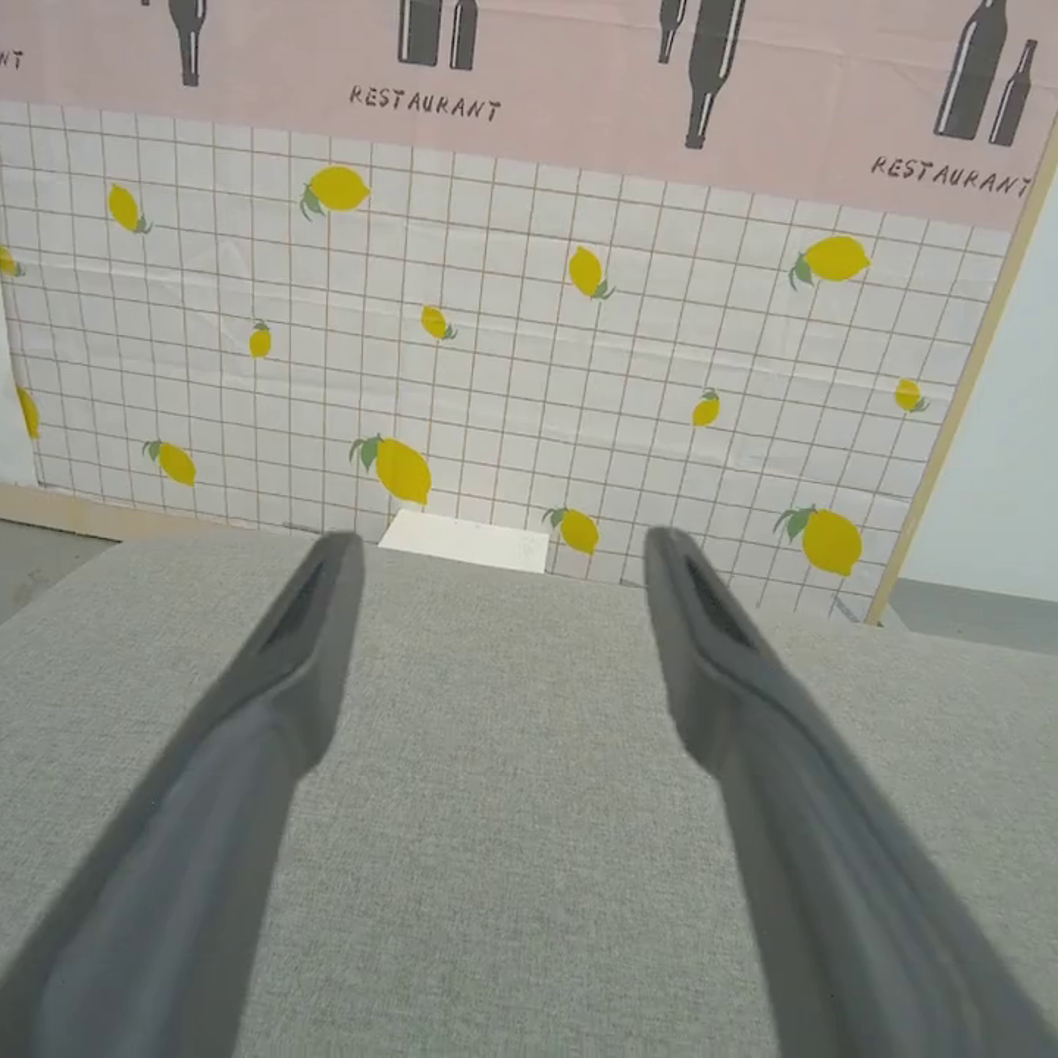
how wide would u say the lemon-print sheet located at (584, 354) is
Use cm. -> 47 centimetres
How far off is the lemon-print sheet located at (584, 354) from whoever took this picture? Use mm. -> 912 millimetres
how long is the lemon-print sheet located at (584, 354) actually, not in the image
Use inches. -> 50 inches
